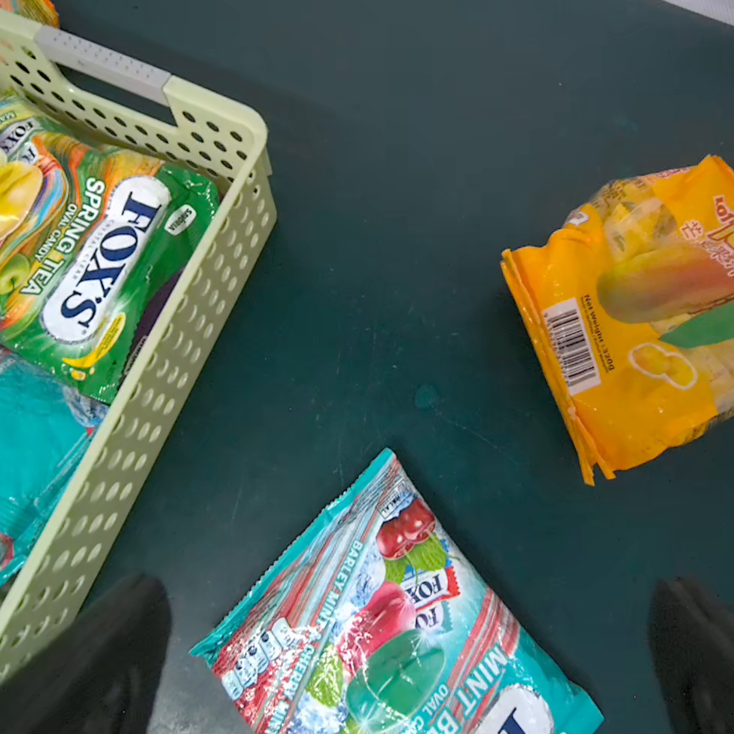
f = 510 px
Prompt: How far apart are the jaw tips and the yellow bag at (663,316)?
A. 54.4 centimetres B. 115.1 centimetres C. 243.7 centimetres D. 25.7 centimetres
Response: D

